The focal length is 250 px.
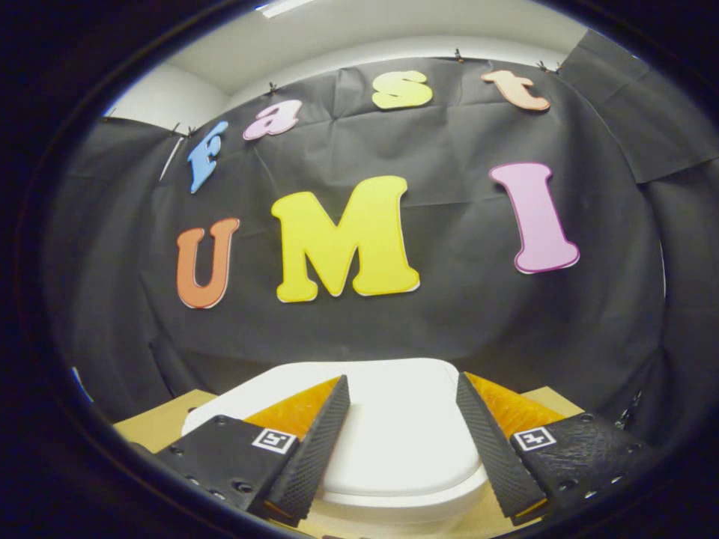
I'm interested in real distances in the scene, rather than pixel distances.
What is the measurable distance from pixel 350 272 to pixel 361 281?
34mm

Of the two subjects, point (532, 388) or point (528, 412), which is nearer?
point (528, 412)

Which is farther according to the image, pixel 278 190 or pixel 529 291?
pixel 278 190

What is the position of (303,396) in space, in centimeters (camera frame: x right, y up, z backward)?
(-3.7, -8.4, -12.3)

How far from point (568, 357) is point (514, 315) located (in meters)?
0.229

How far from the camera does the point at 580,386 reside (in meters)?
0.353

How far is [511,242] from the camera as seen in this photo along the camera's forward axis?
422 mm

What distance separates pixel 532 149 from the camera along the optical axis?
0.414m

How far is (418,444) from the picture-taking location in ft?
0.327

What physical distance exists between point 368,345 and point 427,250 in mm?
266

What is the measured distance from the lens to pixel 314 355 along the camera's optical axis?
530 mm

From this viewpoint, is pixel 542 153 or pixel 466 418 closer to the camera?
pixel 466 418

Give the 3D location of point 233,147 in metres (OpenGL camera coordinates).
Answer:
(-0.497, 0.508, -0.690)

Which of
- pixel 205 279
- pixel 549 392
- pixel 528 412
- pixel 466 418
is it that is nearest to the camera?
pixel 528 412

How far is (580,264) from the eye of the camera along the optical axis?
0.373 m

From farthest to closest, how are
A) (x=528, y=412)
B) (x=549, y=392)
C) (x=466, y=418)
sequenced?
(x=549, y=392), (x=466, y=418), (x=528, y=412)

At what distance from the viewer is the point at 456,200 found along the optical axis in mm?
482

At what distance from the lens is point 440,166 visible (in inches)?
19.79

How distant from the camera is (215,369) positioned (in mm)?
601

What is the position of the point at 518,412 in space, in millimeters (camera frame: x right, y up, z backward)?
(72, -79, -76)

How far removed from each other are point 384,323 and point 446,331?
0.435 feet

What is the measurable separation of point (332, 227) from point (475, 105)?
576 mm

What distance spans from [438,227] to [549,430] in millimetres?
483
